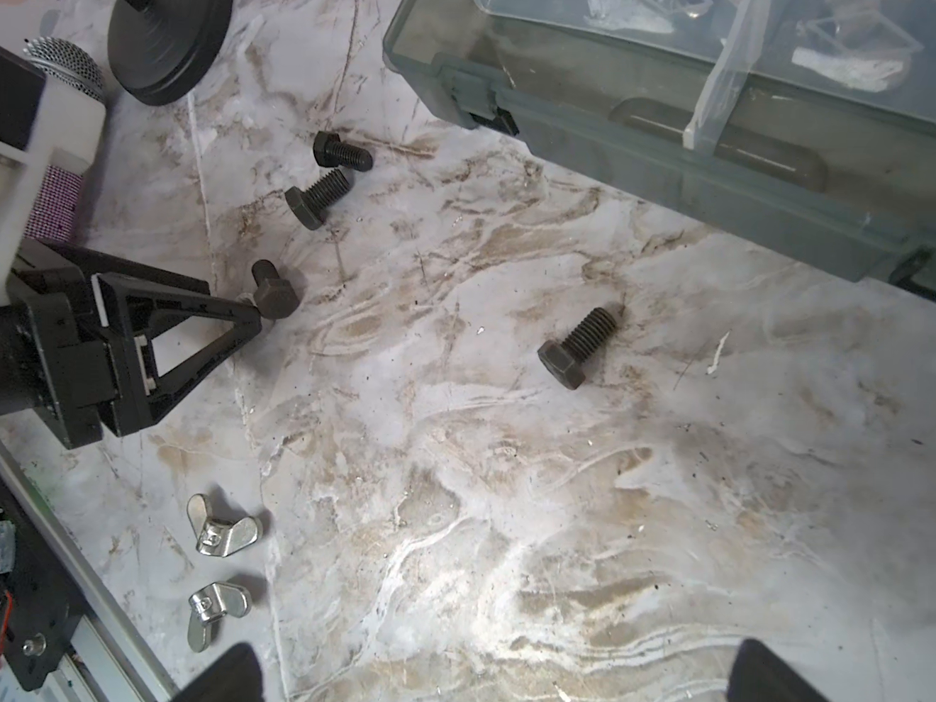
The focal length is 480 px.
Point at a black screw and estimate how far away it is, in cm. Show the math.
Position in the image: (561, 355)
Edges: (552, 374), (611, 314)
Apparent size = sqrt((611 - 552)^2 + (374 - 314)^2) = 84 px
Real size ≈ 3.6 cm
Distance = focal length * real size / apparent size = 480 * 3.6 / 84 = 20.6 cm
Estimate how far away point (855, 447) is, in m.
0.181
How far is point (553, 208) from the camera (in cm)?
23.6
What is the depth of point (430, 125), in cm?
26.7
